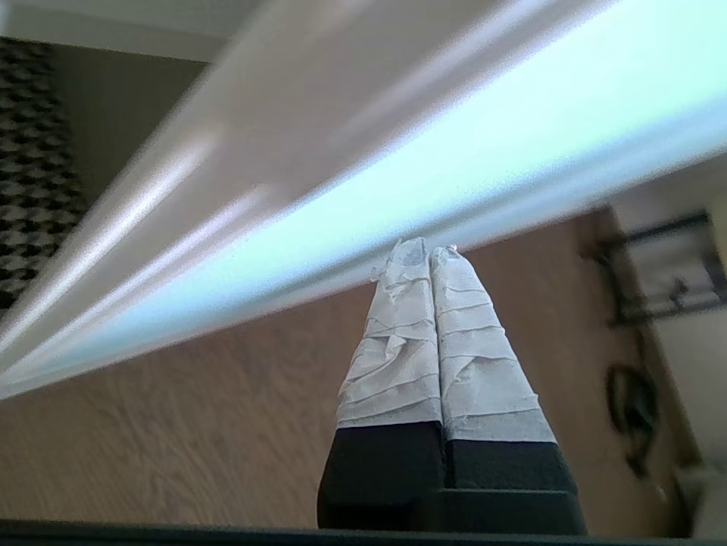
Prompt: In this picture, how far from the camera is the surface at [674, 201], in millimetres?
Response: 1830

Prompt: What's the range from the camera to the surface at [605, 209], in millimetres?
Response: 2001

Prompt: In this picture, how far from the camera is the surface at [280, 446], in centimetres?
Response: 80.3

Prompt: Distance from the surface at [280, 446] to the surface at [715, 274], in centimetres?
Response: 170.2

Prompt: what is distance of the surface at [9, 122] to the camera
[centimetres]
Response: 48.6

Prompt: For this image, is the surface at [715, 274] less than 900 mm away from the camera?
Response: no

